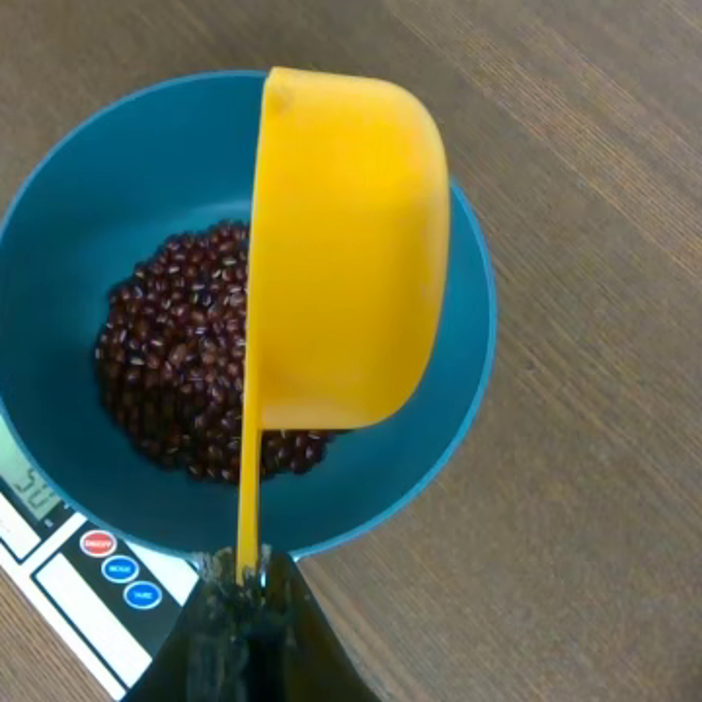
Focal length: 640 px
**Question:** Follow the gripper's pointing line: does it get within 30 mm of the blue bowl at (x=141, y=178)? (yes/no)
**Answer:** No

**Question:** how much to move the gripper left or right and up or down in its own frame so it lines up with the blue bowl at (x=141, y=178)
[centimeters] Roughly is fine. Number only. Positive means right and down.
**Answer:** -5, -3

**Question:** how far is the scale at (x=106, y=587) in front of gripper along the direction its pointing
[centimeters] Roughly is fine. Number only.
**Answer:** 13

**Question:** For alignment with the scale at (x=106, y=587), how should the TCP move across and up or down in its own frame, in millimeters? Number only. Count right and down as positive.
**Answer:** -66, 131

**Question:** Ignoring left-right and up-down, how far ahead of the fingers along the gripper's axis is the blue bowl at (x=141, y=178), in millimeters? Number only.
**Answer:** 184

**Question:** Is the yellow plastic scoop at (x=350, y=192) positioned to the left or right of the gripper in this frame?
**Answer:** right

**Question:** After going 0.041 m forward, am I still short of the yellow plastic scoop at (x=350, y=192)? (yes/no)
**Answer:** No

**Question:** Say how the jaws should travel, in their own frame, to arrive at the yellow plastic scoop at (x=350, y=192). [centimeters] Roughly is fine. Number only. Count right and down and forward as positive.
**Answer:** 1, -5, 3

